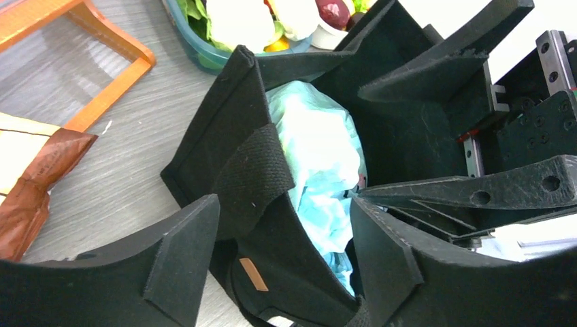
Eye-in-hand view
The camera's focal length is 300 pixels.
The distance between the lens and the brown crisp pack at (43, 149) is 28.7 cm.
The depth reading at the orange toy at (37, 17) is 25.9 cm.
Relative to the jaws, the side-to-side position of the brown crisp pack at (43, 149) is 23.9 cm to the left.
